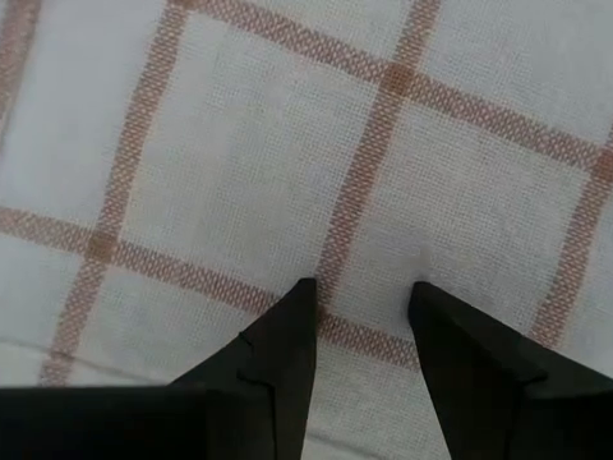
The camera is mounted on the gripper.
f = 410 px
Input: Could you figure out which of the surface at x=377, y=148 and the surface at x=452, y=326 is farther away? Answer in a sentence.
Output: Given the surface at x=377, y=148 and the surface at x=452, y=326, the farther one from the lens is the surface at x=377, y=148.
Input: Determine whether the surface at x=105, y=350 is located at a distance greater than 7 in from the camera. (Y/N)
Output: N
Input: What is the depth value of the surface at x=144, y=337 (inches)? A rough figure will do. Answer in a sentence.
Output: The surface at x=144, y=337 sits 4 in from the camera.
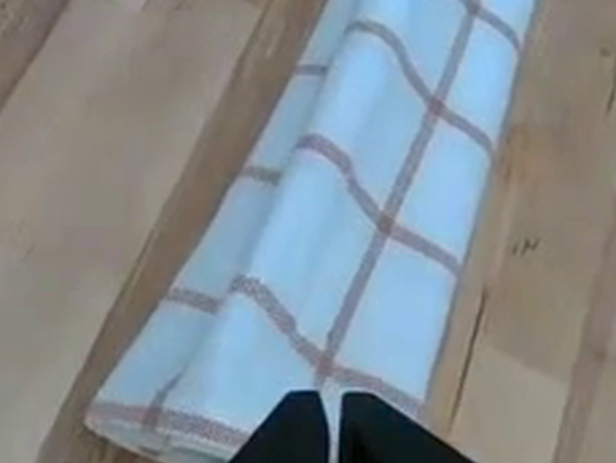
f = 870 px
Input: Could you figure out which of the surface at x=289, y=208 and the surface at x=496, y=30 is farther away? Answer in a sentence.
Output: Given the surface at x=289, y=208 and the surface at x=496, y=30, the farther one from the lens is the surface at x=496, y=30.
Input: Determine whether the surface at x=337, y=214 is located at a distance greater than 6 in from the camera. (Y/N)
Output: Y
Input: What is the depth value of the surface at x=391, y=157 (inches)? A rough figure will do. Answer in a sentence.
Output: The surface at x=391, y=157 sits 14 in from the camera.
